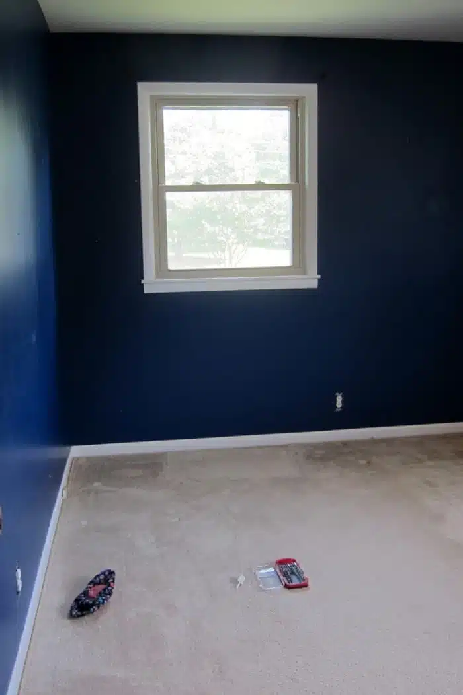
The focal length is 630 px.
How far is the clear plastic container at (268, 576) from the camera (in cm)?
252.5
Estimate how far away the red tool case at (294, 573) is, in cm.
252.0
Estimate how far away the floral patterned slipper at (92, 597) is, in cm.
236.3
